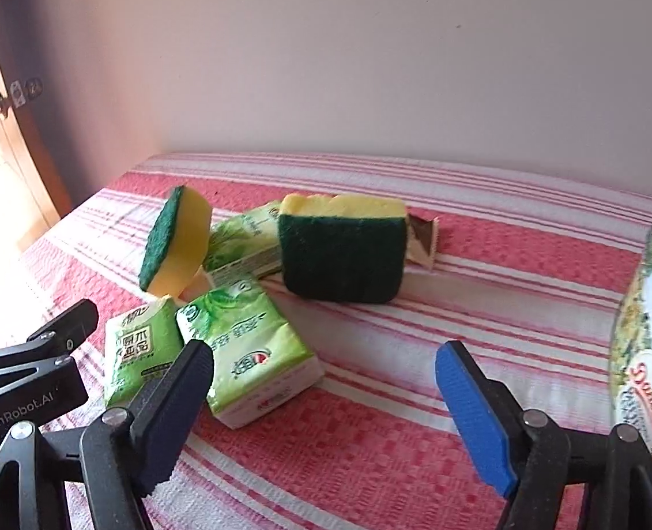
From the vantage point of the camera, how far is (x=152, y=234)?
217 millimetres

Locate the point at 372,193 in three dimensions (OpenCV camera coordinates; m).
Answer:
(0.041, -0.062, 0.305)

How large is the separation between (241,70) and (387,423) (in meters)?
0.40

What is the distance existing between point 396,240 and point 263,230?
9.5cm

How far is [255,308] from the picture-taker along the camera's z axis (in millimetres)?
174

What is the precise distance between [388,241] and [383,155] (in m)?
0.22

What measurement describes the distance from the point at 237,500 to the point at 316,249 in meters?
0.13

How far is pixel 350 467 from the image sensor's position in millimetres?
134

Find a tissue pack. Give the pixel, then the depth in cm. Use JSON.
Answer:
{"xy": [242, 238], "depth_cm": 22.8}

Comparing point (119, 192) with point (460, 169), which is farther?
point (119, 192)

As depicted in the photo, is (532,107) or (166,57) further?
(166,57)

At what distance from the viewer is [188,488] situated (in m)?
0.13

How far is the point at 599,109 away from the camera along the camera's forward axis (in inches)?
9.04

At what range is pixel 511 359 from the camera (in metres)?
0.16

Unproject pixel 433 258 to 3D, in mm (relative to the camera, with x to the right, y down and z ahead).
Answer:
(71, -4, 228)

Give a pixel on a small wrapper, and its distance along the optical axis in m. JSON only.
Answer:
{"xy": [424, 241], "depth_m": 0.231}

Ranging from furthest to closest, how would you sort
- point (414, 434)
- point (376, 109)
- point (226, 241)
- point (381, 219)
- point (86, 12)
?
point (86, 12), point (376, 109), point (226, 241), point (381, 219), point (414, 434)

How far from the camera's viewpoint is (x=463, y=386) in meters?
0.09

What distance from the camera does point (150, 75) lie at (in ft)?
1.44
